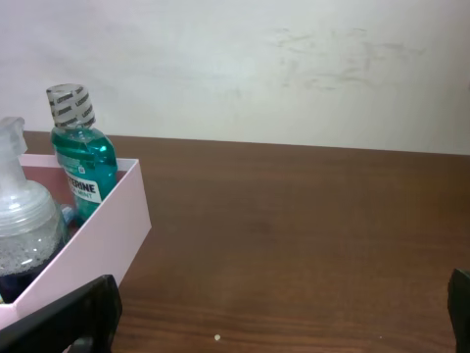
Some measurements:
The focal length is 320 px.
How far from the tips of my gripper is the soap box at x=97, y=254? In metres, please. 0.23 m
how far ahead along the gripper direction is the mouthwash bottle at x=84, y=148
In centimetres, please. 21 cm
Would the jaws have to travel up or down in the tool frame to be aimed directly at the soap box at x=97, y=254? down
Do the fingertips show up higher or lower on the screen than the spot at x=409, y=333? higher
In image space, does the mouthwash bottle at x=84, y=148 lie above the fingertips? yes
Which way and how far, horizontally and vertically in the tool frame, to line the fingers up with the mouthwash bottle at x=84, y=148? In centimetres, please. left: 18 cm and down: 3 cm
